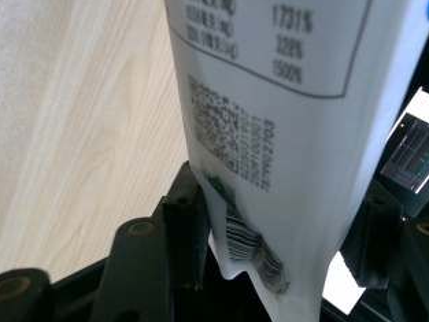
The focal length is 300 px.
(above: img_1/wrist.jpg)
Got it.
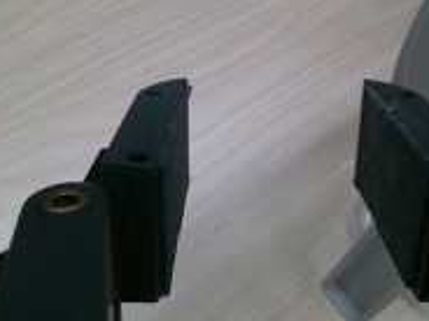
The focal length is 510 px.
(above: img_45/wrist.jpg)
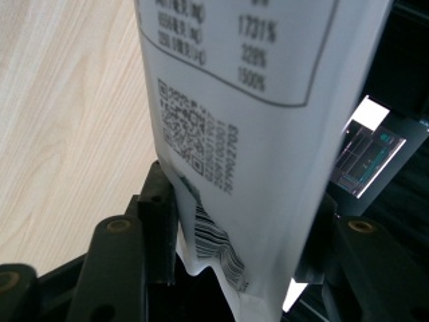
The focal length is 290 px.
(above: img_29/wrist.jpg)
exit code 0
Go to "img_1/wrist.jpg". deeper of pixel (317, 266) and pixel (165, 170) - pixel (165, 170)
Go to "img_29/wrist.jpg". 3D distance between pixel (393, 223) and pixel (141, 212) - 1846 millimeters
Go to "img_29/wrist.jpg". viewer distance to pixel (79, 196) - 310 millimeters
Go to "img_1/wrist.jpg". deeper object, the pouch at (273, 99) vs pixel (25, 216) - pixel (25, 216)
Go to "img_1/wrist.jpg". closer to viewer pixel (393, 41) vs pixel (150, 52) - pixel (393, 41)
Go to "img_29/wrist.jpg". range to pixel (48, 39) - 179 millimeters
